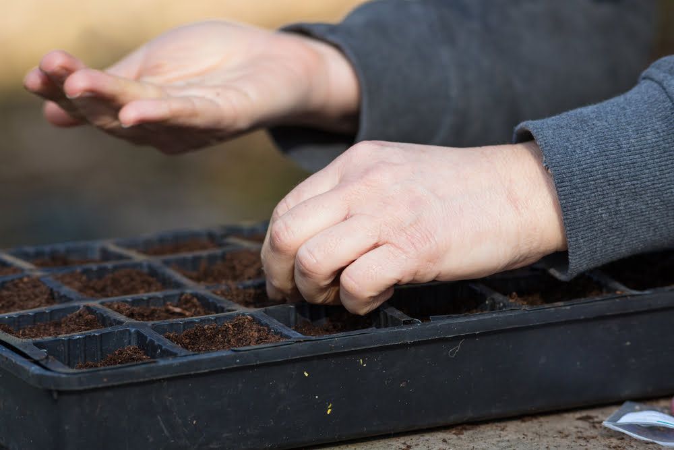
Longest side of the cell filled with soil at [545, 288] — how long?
2.4 inches
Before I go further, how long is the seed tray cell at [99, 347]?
2.2 inches
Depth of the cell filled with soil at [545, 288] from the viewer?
24.8 inches
